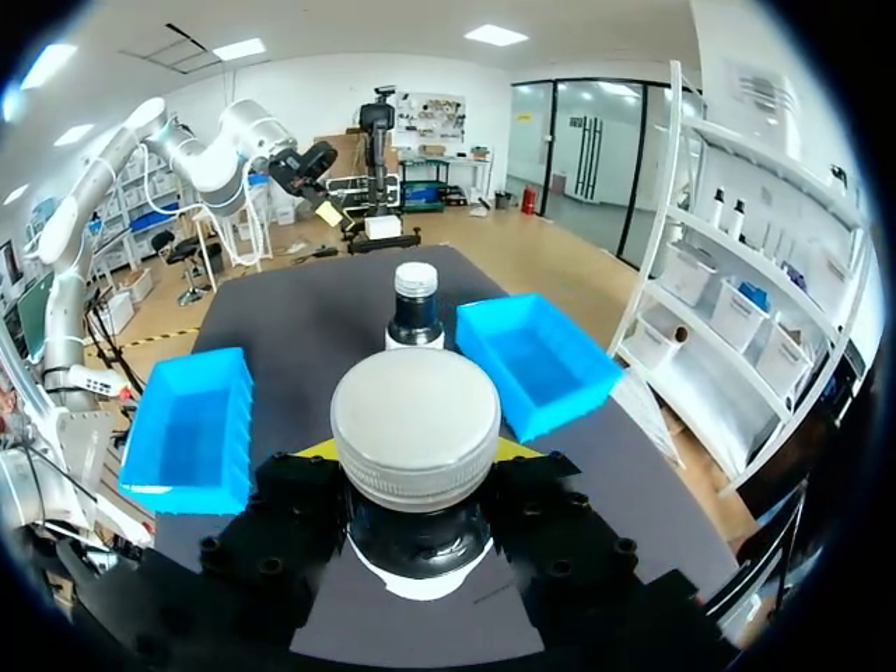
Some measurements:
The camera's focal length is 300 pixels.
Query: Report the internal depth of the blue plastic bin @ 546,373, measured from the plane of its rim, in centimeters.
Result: 6.8 centimeters
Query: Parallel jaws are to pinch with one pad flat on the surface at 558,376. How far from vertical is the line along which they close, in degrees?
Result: 3 degrees
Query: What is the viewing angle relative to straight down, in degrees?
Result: 52 degrees
